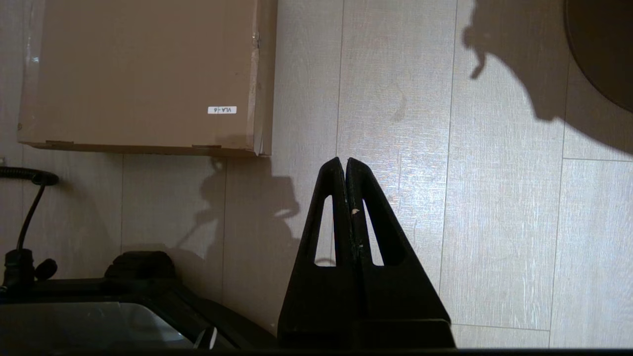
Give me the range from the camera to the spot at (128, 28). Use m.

The camera is 0.462 meters from the spot at (128, 28).

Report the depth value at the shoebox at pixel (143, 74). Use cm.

Estimated at 45.9 centimeters.

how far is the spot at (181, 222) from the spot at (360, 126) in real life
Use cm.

It comes to 38.4 centimeters.

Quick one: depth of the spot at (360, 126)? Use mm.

Looks like 571 millimeters.

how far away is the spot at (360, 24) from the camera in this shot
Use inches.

23.0 inches or so.

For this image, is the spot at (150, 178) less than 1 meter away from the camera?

yes

